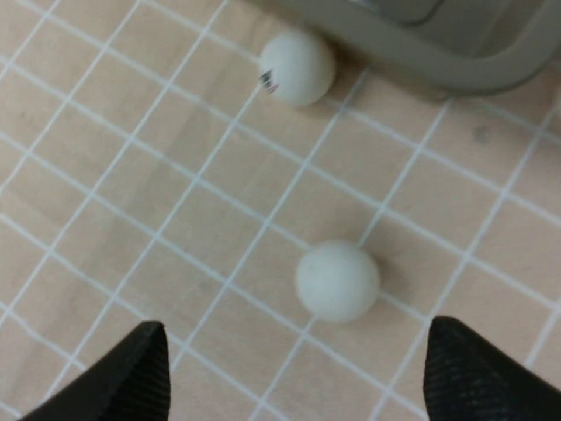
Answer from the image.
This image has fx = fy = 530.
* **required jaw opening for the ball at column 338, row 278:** 0.04m
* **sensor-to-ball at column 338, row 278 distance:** 0.24m
